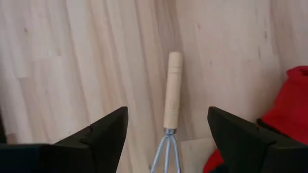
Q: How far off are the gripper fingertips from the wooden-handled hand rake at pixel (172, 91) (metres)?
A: Something like 0.088 meters.
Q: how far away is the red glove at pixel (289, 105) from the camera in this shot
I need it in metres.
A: The red glove at pixel (289, 105) sits about 0.154 meters away.
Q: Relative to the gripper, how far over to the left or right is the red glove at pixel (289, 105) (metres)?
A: About 0.124 meters right, I think.
